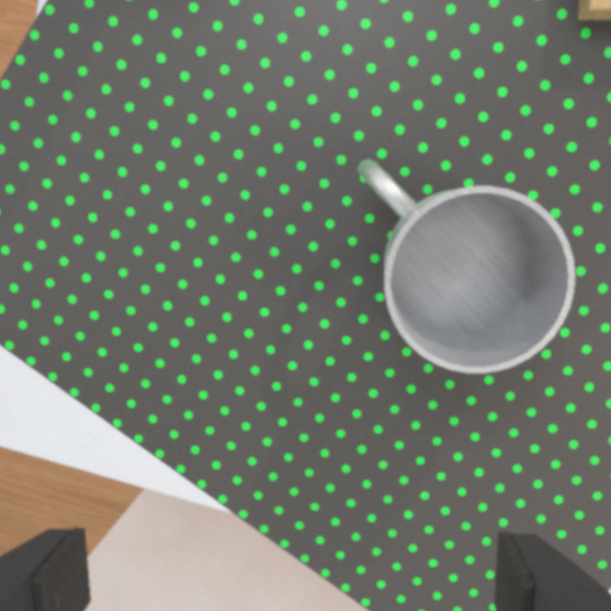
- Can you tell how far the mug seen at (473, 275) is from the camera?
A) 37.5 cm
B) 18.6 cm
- A
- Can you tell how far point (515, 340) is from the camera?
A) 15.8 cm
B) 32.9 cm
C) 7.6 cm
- B
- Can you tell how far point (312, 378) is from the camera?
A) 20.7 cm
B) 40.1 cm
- B
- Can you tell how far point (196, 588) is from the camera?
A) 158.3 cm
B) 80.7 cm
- B
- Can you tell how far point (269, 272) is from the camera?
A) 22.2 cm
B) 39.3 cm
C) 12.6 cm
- B
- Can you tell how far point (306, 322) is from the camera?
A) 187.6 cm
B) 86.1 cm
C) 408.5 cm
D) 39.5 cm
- D
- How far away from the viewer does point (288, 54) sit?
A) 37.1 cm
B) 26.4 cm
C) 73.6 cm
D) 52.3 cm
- A
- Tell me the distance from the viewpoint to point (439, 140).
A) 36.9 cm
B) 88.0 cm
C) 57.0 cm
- A
